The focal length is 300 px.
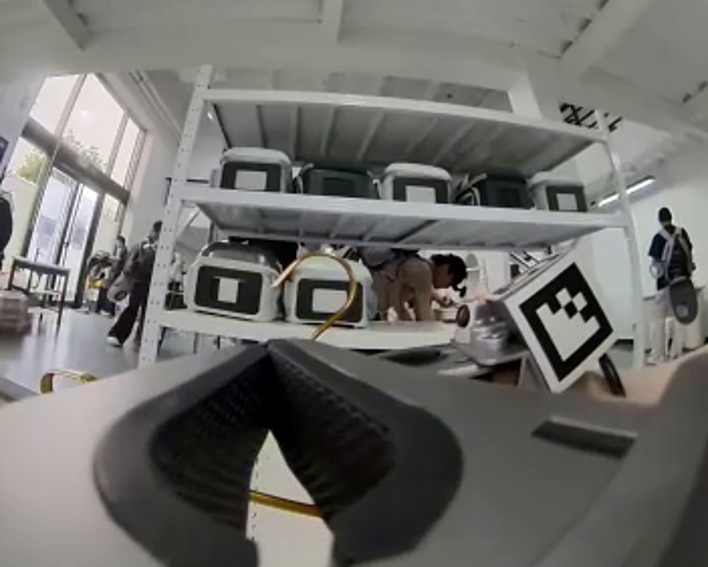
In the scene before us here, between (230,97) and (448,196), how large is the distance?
92.8 cm

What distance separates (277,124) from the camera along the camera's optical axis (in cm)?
114.7

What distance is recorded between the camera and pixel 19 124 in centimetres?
165.1

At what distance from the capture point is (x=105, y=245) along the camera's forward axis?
12.502 feet

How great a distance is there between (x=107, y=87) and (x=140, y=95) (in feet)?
1.902

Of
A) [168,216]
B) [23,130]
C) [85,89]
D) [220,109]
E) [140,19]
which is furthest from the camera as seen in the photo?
[85,89]

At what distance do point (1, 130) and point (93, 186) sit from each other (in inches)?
76.41

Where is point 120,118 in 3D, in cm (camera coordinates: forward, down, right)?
(369.5, -279.0, -400.5)

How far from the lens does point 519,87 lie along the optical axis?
74.05 inches

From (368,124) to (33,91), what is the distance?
387.7 centimetres

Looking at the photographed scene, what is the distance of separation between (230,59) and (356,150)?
1.022 meters

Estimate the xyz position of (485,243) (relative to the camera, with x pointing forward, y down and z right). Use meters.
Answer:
(1.544, -0.174, 0.649)

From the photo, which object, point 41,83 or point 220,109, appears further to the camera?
point 41,83

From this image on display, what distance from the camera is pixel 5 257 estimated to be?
1.958m

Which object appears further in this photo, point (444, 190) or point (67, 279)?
point (67, 279)

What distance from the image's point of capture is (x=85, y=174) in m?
3.097

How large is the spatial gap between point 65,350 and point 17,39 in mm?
2642

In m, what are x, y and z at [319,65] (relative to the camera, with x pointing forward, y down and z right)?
(1.566, -1.317, -0.135)

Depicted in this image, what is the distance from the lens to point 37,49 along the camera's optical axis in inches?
39.14

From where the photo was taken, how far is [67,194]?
9.427ft

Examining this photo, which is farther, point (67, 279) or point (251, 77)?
point (251, 77)

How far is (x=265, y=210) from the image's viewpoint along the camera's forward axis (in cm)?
104.3

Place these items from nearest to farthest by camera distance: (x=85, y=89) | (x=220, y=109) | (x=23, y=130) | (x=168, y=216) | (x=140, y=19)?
(x=168, y=216) → (x=220, y=109) → (x=140, y=19) → (x=23, y=130) → (x=85, y=89)
